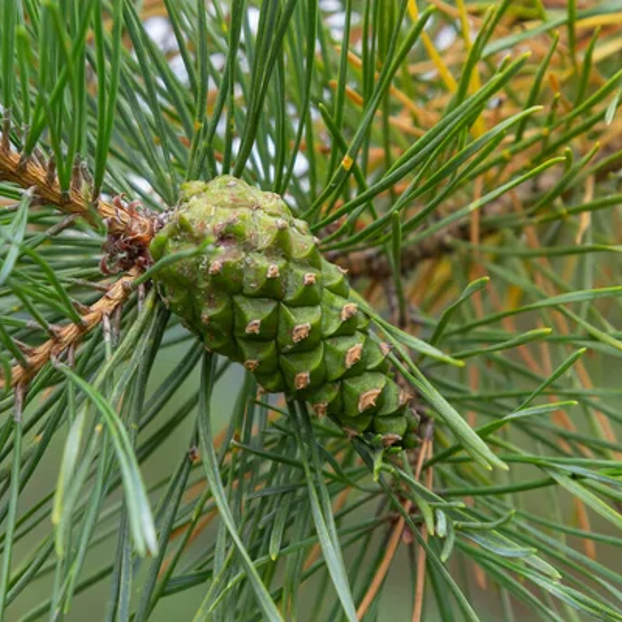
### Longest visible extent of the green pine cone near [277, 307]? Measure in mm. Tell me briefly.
Measured along its longest side, the green pine cone near [277, 307] is about 45 mm.

